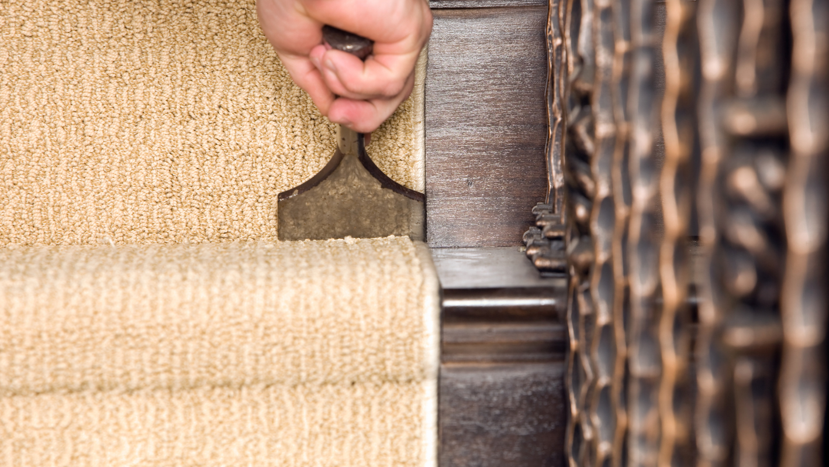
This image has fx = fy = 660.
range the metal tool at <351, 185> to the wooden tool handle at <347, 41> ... 12.4 centimeters
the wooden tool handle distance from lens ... 38.4 centimeters
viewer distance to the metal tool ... 48.1 centimeters
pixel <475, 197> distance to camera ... 49.8 centimeters
